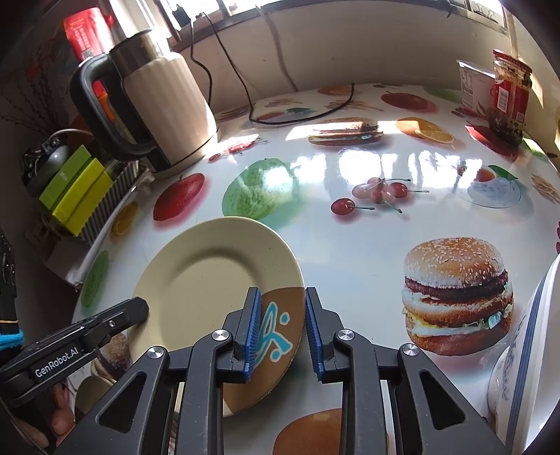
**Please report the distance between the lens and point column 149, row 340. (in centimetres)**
12.8 cm.

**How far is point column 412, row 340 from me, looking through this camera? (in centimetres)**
9.5 cm.

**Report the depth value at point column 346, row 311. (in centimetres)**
11.9 cm.

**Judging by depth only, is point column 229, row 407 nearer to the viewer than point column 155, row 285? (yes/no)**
Yes.

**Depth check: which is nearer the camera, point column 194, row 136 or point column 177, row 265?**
Point column 177, row 265.

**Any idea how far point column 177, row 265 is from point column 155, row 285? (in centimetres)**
2.7 cm.

